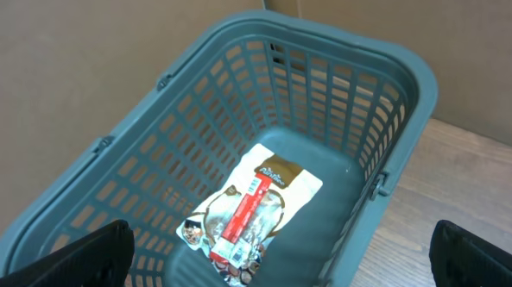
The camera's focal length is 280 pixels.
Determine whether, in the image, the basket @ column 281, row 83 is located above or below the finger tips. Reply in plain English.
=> In the image, the basket @ column 281, row 83 is above the finger tips.
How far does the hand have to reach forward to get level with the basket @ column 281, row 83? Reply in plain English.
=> Along the gripper's pointing direction, the basket @ column 281, row 83 lies ahead of the fingertips by 0.398 m.
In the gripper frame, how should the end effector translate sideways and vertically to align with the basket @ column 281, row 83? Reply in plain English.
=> To line the gripper up with the basket @ column 281, row 83 in its own frame, it should move 0.006 m right and 0.055 m down.
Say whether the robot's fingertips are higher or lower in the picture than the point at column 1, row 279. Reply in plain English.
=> The robot's fingertips are higher in the picture.
